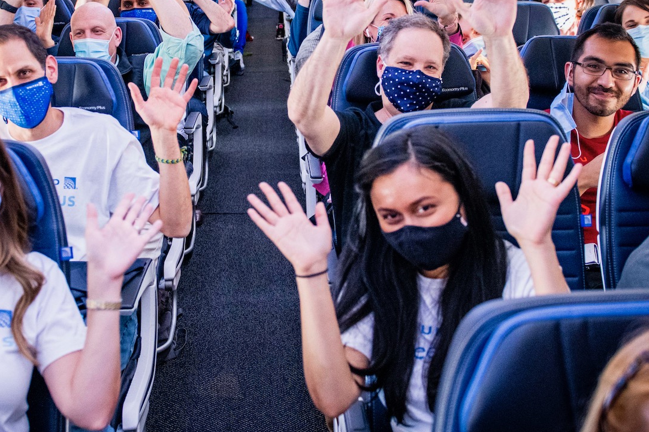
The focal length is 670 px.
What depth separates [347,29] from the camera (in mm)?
2446

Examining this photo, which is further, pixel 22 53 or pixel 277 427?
pixel 277 427

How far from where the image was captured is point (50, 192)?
1816 mm

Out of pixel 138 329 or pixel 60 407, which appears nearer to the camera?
pixel 60 407

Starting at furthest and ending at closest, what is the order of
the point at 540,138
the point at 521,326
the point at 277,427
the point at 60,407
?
the point at 277,427 → the point at 540,138 → the point at 60,407 → the point at 521,326

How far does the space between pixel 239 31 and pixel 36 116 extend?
5.38 metres

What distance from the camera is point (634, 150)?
2309mm

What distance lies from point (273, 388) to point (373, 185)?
172cm

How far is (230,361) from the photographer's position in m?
3.38

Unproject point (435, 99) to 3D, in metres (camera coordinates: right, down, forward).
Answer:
(0.47, -0.51, 2.97)

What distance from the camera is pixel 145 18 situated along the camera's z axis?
16.3ft

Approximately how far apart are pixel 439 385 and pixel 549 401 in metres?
0.28

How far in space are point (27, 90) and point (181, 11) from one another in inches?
58.8

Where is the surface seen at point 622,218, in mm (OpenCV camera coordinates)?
(968, 2, 2383)

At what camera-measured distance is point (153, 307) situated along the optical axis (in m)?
2.52

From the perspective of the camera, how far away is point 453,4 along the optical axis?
339 centimetres

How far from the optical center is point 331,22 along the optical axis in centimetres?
247

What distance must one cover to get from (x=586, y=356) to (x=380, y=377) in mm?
621

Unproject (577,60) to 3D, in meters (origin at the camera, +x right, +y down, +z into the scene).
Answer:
(1.11, -0.70, 3.15)

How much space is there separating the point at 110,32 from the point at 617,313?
3.40 metres

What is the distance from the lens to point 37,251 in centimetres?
179

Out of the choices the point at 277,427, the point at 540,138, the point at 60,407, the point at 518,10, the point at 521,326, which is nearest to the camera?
the point at 521,326

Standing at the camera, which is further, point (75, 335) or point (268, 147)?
point (268, 147)
